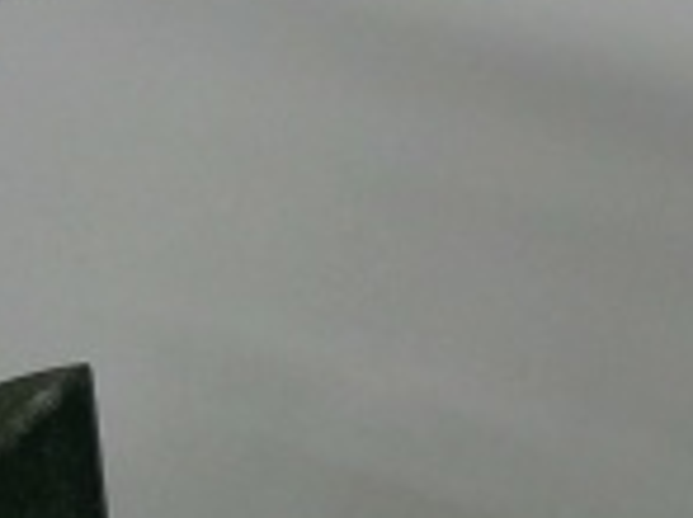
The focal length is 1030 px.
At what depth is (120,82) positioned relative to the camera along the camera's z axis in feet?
0.526

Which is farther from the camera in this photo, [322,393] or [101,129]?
[101,129]

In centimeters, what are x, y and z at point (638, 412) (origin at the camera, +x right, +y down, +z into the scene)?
(3.6, 1.9, 12.2)

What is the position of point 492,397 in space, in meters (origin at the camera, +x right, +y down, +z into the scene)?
(0.018, 0.017, 0.125)

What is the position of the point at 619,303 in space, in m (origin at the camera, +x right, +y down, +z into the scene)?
(0.036, 0.006, 0.130)

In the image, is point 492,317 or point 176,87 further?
point 176,87

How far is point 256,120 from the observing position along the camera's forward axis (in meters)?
0.154

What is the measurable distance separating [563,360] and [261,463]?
0.040 m

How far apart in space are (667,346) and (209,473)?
0.193 feet

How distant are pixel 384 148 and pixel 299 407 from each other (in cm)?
4.1

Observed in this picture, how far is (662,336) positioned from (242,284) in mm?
55

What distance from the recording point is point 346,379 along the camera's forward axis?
0.129 meters

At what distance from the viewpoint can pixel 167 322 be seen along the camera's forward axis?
0.449 feet

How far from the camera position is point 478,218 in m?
0.140

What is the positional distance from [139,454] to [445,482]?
0.038 meters

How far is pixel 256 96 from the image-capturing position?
15.6 cm

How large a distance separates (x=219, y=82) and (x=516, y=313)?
5.9 cm

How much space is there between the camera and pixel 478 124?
148 millimetres

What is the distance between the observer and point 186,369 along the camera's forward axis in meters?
0.133

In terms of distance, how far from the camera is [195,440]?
0.127 m
